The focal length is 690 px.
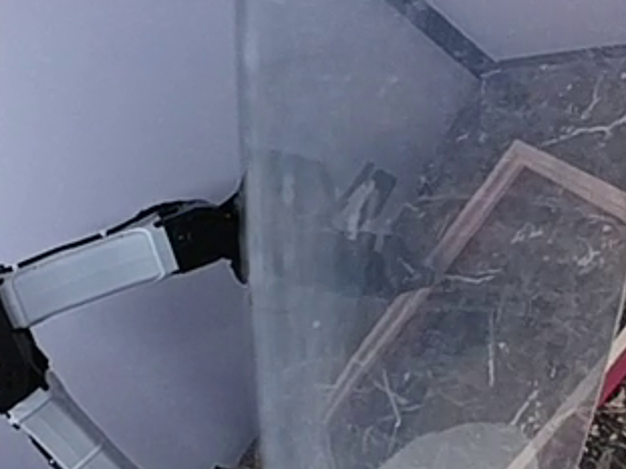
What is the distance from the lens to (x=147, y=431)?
93.3 cm

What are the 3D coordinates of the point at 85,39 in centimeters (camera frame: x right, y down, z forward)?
(-29.9, -25.4, 84.6)

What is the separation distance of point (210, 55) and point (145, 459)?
574mm

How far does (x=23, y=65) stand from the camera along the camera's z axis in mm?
826

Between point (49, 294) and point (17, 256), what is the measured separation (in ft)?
0.822

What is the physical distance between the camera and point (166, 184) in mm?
906

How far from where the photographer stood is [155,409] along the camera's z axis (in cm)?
93.2

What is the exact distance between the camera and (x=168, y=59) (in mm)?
883

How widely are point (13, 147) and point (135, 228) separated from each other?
0.299 meters

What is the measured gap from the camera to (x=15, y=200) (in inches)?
33.32

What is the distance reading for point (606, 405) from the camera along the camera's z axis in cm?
48.0

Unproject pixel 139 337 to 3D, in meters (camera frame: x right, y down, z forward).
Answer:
(-0.234, 0.140, 0.910)

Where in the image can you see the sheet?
(431, 119)

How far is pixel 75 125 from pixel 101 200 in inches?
4.10

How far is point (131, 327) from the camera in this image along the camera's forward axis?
0.904 meters
